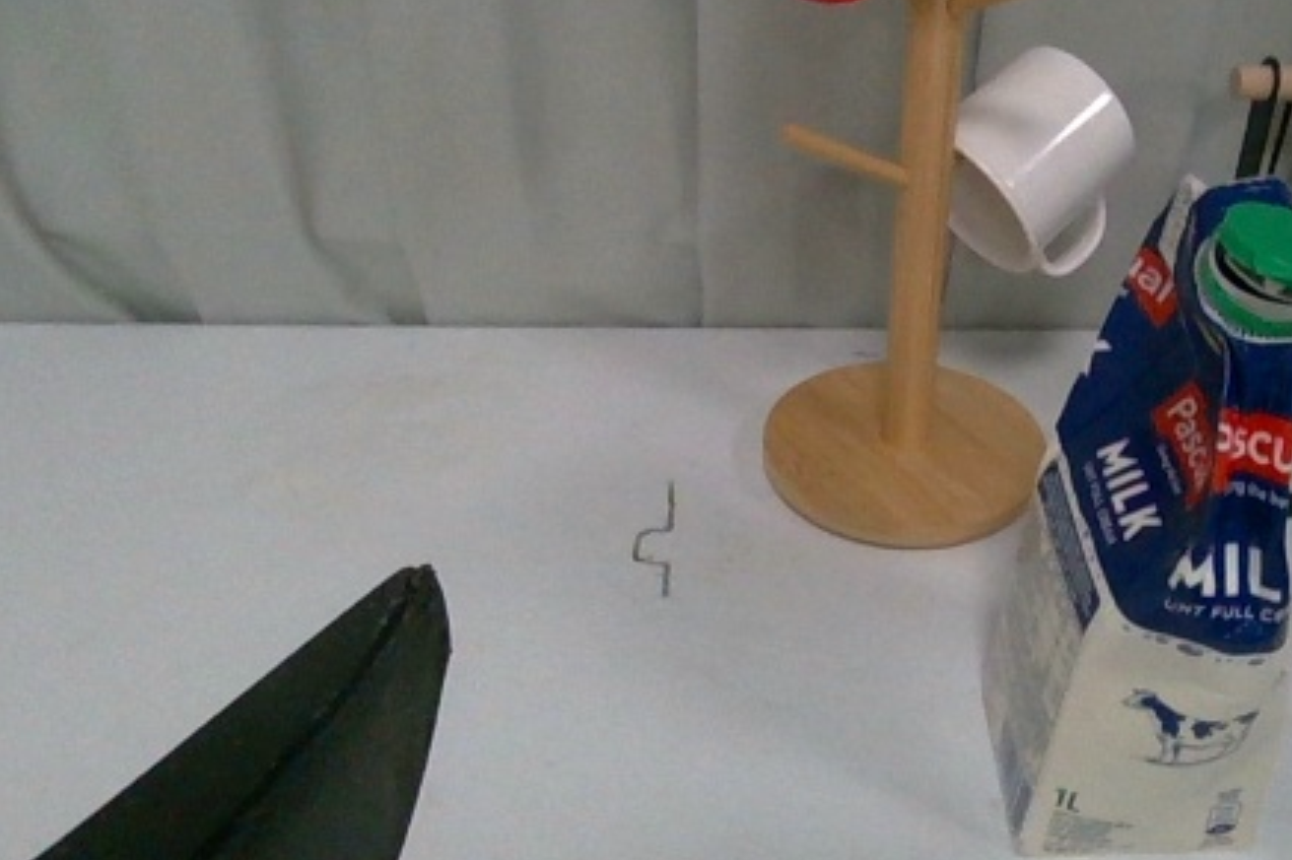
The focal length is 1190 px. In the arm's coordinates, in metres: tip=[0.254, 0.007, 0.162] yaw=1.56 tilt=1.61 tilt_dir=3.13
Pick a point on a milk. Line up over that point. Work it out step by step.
Milk: at (1169, 551)
Going straight down, the gripper lands: below the image
Offset right in the image ≈ 0.091 m
Offset up in the image ≈ 0.160 m
Image right, in the arm's axes = (cos(yaw), sin(yaw)) = (cos(1.56), sin(1.56)) = (0.011, 1.000)
Image up, in the arm's axes = (-sin(yaw), cos(yaw)) = (-1.000, 0.011)
Move = offset right * image right + offset up * image up = 0.091 * (0.011, 1.000) + 0.160 * (-1.000, 0.011) = (-0.159, 0.093) m
Goal = tip + move = (0.254, 0.007) + (-0.159, 0.093) = (0.095, 0.100) m
Distance to move = sqrt((-0.159)^2 + 0.093^2) = 0.184 m
Lined up before the move (within 0.02 m)? 0.184 >= 0.02, so no
